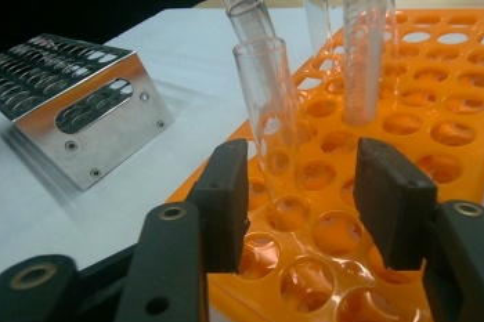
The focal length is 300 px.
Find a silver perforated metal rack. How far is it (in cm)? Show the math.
Location: (72, 89)
Edge pixels: (23, 134), (132, 51)
Size in the image = √((132 - 23)² + (134 - 51)²) = 137 px
True size ≈ 10.0 cm
Depth = focal length × true size / size in the image = 300 × 10.0 / 137 = 21.9 cm
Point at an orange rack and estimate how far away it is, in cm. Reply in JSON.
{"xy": [314, 283], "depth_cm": 10.4}
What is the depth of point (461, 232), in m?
0.061
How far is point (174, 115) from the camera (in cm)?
30.4
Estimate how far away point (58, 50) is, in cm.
30.2
